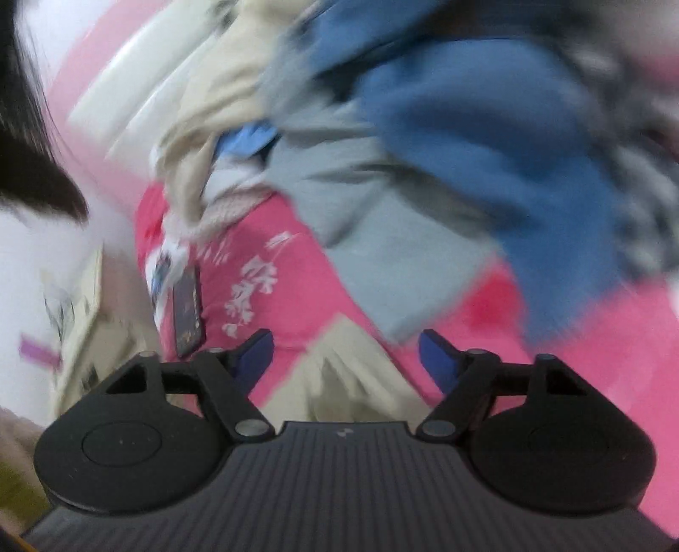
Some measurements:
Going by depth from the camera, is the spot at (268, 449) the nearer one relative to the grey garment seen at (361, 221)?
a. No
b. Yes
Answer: b.
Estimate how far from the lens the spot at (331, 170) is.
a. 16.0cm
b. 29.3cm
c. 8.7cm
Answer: b.
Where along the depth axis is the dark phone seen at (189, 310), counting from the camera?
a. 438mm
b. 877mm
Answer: a.
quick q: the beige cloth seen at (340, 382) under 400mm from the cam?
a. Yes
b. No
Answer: a.
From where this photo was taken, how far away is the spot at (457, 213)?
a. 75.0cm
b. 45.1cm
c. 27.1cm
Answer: c.
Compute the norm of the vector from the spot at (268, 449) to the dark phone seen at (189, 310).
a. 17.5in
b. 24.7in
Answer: a.
